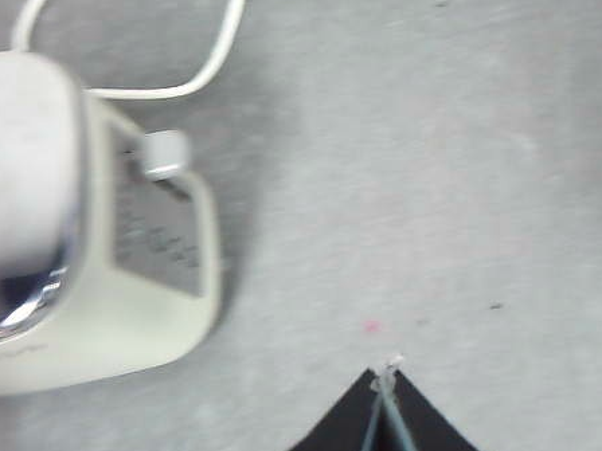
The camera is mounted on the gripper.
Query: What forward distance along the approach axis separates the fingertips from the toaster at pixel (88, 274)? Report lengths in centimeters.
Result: That'd be 15.1 centimeters.
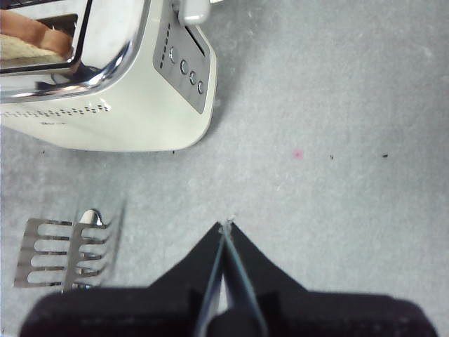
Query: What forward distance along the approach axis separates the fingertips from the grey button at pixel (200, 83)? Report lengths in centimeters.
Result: That'd be 23.6 centimeters.
